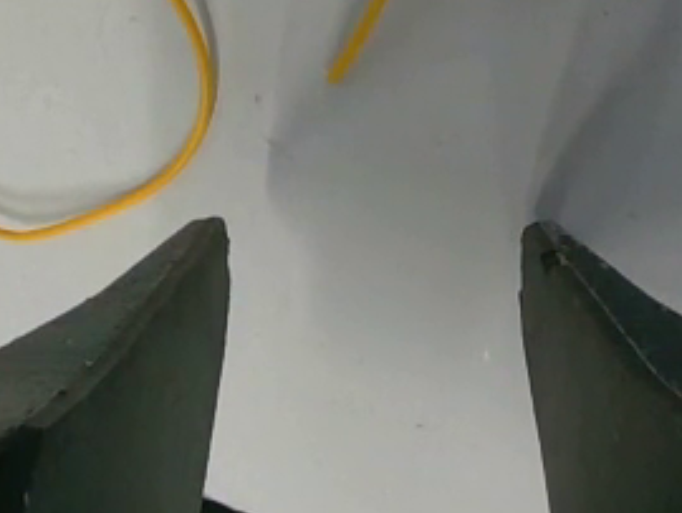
Check whether the point at [3, 160] lies at a greater depth than the point at [188, 380].
Yep.
Give me the range from the camera to the point at [622, 435]. No need to be exact. Answer in a sentence.
I'd say 9 cm.
Find which of the point at [334, 1] and the point at [380, 269] lies farther from the camera. Answer in a sentence.
The point at [380, 269], it's more distant.
How far away from the viewer does the point at [395, 266] sit? No need to be exact. Tell me briefly.
Estimated at 17 cm.
